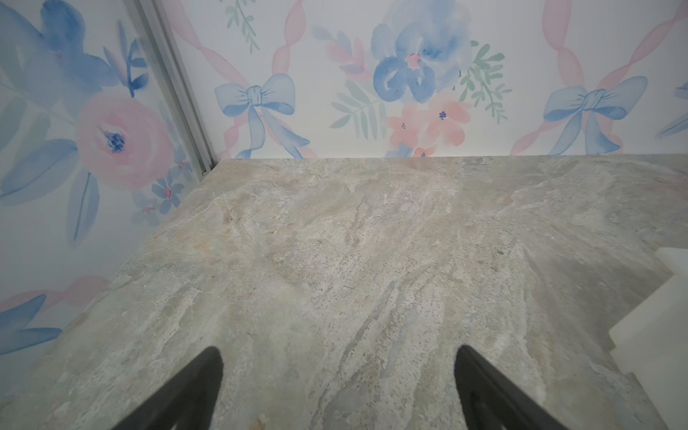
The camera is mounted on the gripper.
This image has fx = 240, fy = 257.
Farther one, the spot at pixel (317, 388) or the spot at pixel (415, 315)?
the spot at pixel (415, 315)
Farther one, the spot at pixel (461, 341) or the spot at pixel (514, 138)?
the spot at pixel (514, 138)
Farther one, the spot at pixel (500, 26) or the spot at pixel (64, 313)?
the spot at pixel (500, 26)
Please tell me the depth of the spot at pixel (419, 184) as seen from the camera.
356 millimetres
